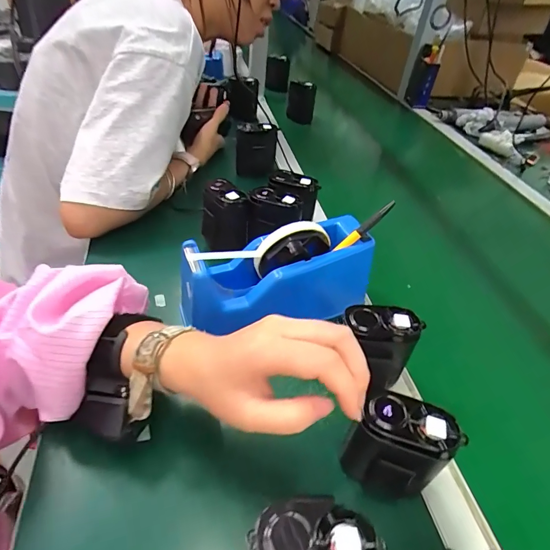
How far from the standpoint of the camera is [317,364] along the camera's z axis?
20.5 cm

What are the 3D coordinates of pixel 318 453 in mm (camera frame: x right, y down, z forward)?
(39, 158, 336)

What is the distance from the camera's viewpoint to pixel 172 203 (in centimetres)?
58.4

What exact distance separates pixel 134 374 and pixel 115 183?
284 millimetres

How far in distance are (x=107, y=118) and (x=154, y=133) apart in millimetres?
55

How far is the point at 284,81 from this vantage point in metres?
1.105

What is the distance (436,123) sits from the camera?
103.0 cm

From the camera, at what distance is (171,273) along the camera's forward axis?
0.478m

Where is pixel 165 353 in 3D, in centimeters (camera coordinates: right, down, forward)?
(-7.8, 5.6, 26.9)

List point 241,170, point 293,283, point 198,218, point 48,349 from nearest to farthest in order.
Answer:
point 48,349, point 293,283, point 198,218, point 241,170

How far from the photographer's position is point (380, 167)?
1375mm

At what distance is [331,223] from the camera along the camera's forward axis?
422 millimetres

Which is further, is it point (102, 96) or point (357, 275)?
point (102, 96)

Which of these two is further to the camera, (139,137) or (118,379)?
(139,137)

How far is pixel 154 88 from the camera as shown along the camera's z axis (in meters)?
0.473

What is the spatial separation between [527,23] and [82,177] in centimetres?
130.6

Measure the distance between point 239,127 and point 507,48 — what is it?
99.3 cm

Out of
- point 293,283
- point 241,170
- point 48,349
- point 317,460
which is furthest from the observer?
point 241,170

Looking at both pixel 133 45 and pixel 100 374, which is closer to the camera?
pixel 100 374

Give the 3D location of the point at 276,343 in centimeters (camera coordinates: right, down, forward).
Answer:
(0.1, 3.9, 21.8)

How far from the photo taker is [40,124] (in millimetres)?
512

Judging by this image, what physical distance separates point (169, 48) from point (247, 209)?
22.1 cm

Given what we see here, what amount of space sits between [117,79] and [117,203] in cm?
14.8
